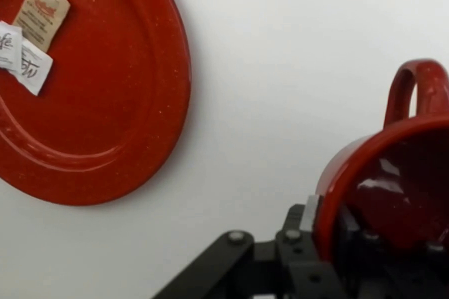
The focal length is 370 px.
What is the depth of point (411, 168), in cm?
19.7
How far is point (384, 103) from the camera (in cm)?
31.1
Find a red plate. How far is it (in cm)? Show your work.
Position in the image: (76, 143)
Edges: (54, 38), (110, 200)
Span in the image = sqrt((110 - 54)**2 + (200 - 38)**2) = 171 px
Physical span ~ 16.3 cm
Distance from the camera = focal length * physical span / span in the image = 370 * 16.3 / 171 = 35.3 cm
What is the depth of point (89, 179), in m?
0.369
